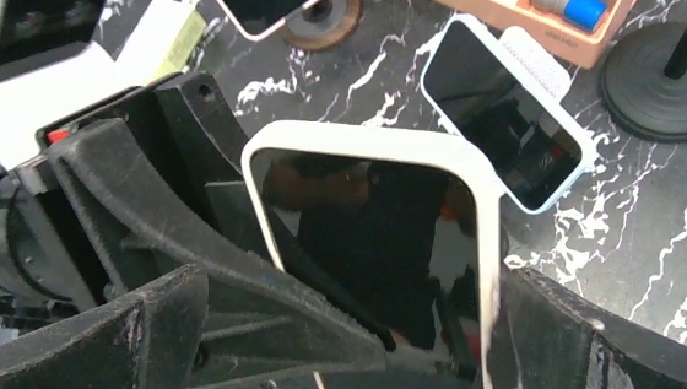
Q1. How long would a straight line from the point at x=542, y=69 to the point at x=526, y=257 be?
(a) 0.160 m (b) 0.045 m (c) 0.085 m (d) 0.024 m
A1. (a)

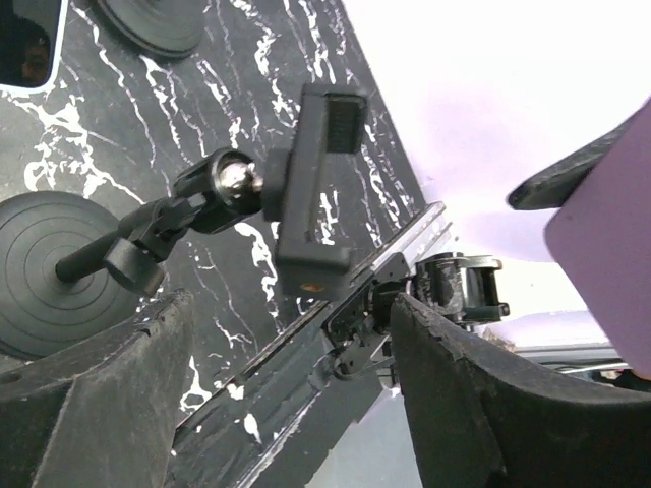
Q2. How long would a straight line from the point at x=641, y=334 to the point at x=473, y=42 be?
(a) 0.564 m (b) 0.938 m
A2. (a)

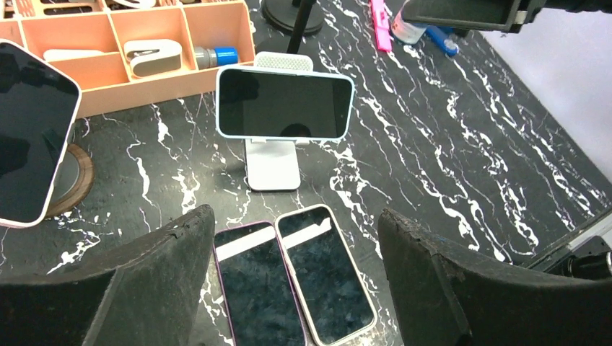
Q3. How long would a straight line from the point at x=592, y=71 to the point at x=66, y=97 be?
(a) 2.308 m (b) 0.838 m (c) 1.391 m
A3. (b)

